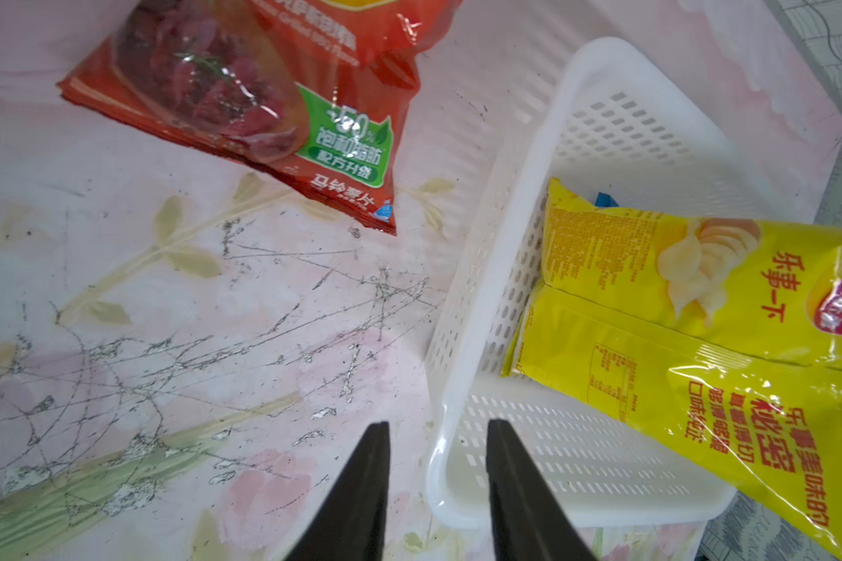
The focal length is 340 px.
Input: Is the hand placed to the right of the red-orange bag seen at (272, 83)? True or false?
Output: true
Input: State whether the white basket seen at (484, 266) lies to the right or left of the red-orange bag seen at (272, 83) as seen in the image.
Output: right
Input: Does moving the gripper forward 8 centimeters result in the fingertips passing the red-orange bag seen at (272, 83)? True or false?
Output: false
Input: In this photo, which way must the red-orange bag seen at (272, 83) travel vertically to reach the white basket seen at (484, 266): up or down?
Output: down
